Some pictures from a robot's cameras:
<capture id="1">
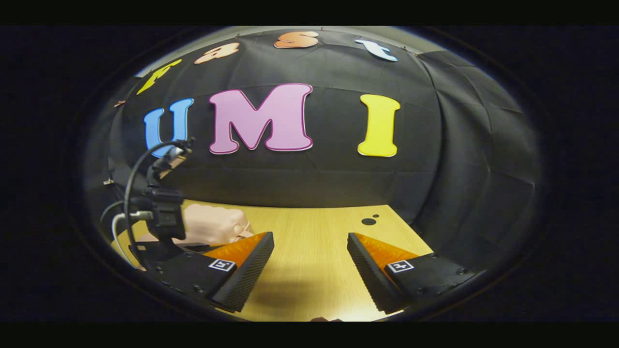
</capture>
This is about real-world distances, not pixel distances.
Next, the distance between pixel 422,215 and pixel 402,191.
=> Approximately 11.2 inches.
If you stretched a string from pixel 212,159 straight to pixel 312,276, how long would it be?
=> Approximately 21.4 inches.
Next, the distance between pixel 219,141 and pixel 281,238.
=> Approximately 16.7 inches.
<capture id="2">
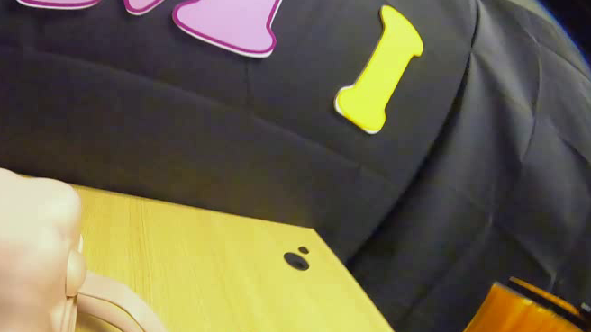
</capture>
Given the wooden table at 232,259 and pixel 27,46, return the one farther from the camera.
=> The wooden table at 232,259.
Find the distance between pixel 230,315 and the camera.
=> Approximately 11.8 inches.
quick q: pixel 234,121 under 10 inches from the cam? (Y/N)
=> N.
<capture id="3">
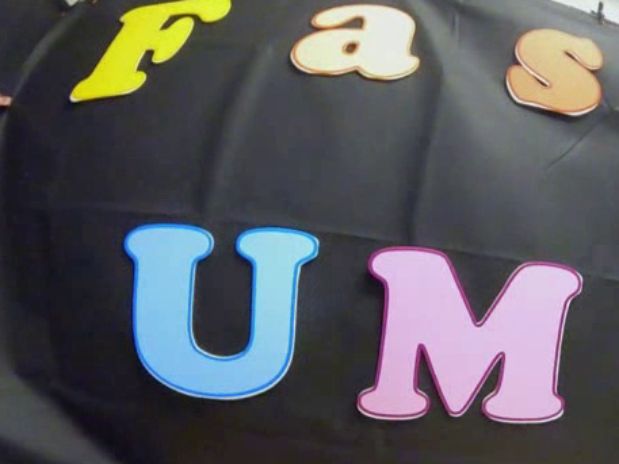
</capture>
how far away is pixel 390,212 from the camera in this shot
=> Approximately 26.8 inches.
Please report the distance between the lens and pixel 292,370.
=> Approximately 25.6 inches.
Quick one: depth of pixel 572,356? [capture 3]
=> Approximately 23.6 inches.
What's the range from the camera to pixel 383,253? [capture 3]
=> Approximately 25.8 inches.
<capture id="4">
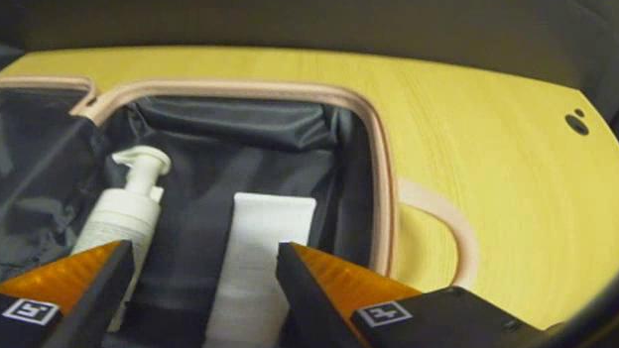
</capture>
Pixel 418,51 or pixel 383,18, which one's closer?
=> Pixel 383,18.
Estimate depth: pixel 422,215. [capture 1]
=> Approximately 25.0 inches.
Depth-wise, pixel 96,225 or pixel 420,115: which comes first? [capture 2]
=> Pixel 96,225.
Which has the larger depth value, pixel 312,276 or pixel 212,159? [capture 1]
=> Pixel 212,159.
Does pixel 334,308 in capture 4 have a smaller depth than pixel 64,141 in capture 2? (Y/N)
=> Y.
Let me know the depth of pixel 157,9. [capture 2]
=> Approximately 11.3 inches.
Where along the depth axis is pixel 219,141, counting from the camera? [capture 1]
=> Approximately 16.1 inches.
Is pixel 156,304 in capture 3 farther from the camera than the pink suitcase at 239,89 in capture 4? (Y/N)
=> Y.
